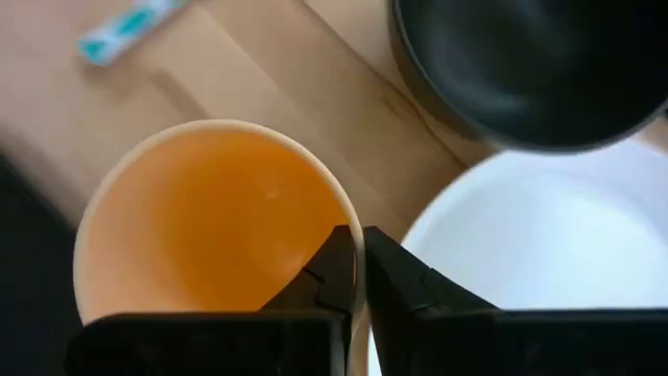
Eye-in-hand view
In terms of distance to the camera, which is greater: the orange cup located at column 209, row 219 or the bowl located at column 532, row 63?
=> bowl
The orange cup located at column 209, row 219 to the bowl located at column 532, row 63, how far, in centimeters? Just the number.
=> 20.7
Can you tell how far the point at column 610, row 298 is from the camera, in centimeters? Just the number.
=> 22.6
